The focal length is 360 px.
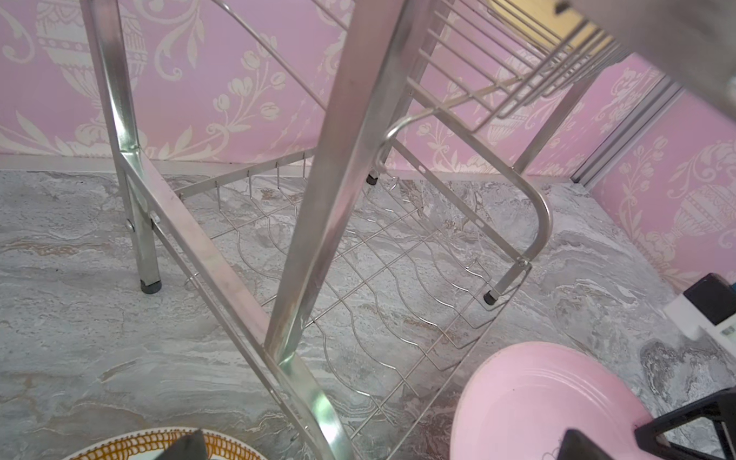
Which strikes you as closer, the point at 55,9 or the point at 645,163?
the point at 55,9

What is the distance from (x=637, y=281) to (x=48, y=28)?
33.33 inches

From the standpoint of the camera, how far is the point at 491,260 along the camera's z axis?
0.52 metres

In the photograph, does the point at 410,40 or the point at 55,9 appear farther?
the point at 55,9

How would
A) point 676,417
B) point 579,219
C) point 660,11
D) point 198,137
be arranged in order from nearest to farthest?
point 660,11 → point 676,417 → point 198,137 → point 579,219

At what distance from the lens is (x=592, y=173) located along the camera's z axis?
80.5cm

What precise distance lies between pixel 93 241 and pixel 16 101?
0.496 ft

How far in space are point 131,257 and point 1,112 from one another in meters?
0.19

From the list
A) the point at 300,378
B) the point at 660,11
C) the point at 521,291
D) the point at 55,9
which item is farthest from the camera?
the point at 521,291

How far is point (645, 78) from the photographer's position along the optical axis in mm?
662

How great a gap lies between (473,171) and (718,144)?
1.428 ft

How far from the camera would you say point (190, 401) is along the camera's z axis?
0.949 feet

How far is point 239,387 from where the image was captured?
1.009ft

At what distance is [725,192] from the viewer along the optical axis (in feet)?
2.04

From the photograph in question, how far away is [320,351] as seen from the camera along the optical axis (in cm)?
35.0

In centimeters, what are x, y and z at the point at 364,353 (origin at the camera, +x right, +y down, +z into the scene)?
(-0.3, 11.6, 36.3)

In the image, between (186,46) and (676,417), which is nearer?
(676,417)

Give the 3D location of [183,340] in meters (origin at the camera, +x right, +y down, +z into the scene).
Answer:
(-0.158, 0.089, 0.317)

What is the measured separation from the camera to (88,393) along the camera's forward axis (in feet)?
0.89

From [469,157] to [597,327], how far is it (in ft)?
1.07

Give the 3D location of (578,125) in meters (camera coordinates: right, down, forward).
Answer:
(0.412, -0.189, 0.699)

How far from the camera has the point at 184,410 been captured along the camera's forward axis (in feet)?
0.93

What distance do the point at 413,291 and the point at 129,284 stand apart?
0.29 m
